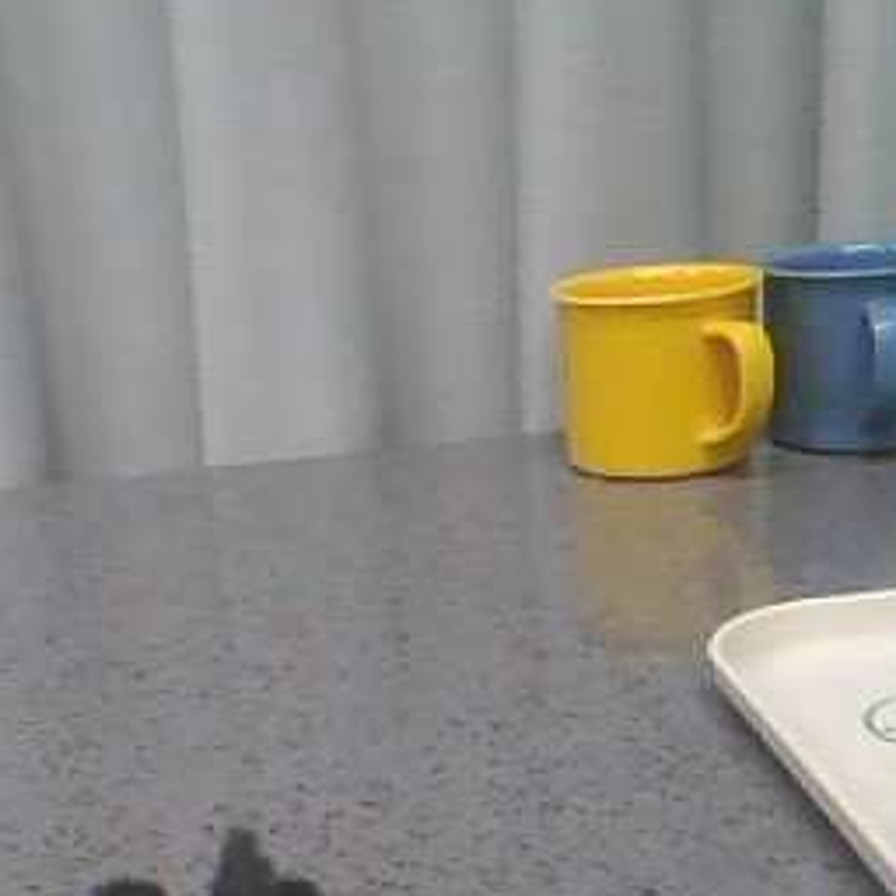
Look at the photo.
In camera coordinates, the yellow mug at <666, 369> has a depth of 611 millimeters.
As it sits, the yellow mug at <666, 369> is 64 millimeters tall.
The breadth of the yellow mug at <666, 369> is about 77 millimeters.
